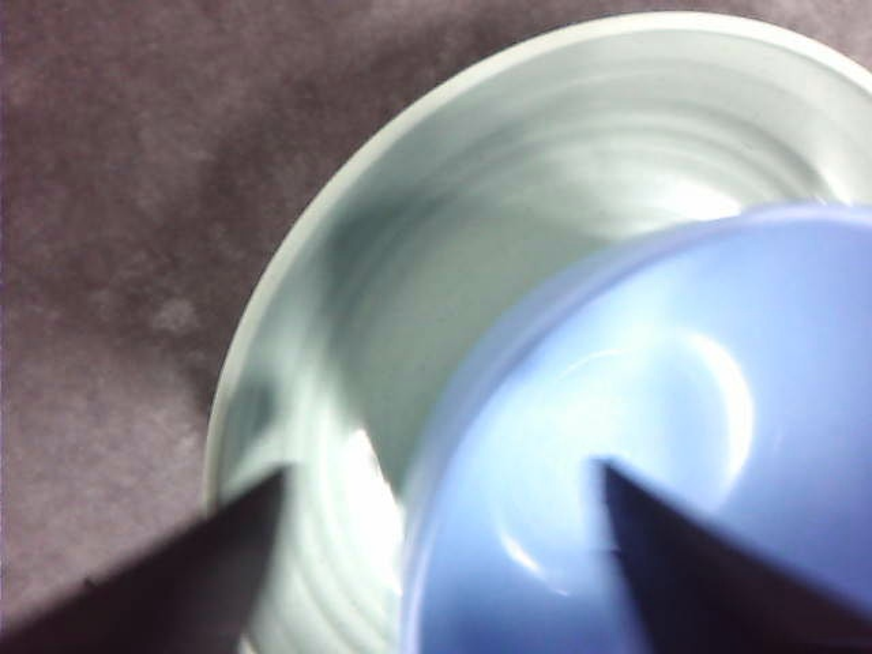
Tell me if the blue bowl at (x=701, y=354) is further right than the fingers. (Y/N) Y
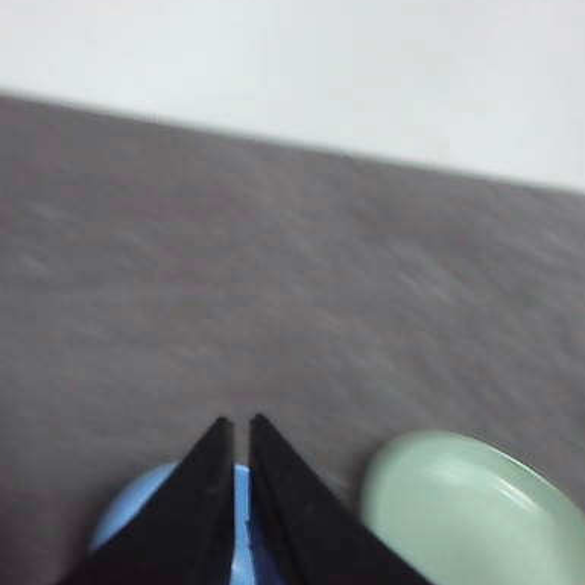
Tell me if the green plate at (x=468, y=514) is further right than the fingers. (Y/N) Y
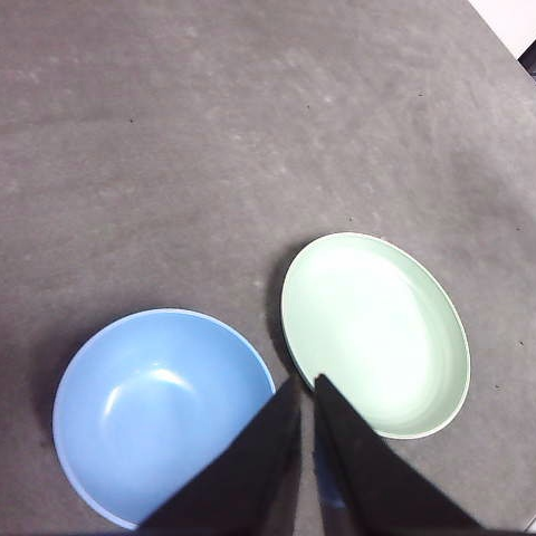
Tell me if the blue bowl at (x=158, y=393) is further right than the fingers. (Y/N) N
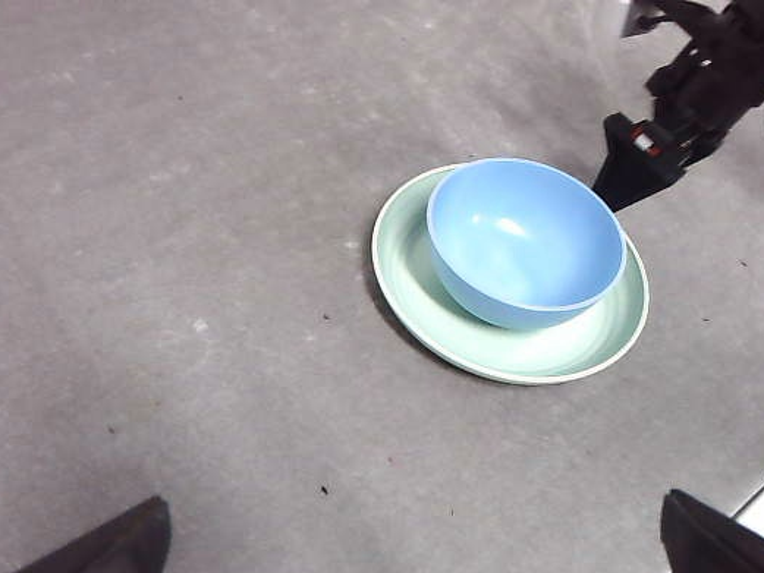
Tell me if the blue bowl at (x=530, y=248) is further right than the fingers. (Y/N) Y
